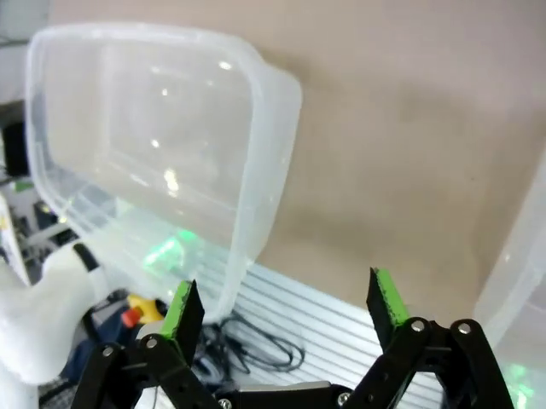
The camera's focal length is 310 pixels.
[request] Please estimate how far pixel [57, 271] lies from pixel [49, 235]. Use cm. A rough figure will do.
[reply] 131 centimetres
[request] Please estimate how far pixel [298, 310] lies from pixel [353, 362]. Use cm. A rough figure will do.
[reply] 14 centimetres
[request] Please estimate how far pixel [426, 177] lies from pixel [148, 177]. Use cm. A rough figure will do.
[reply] 30 centimetres
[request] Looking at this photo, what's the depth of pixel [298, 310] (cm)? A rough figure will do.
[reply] 50 centimetres, roughly.
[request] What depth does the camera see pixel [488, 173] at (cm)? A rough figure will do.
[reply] Somewhere near 19 centimetres.
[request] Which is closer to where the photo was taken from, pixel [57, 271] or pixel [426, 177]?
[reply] I'd say pixel [426, 177].
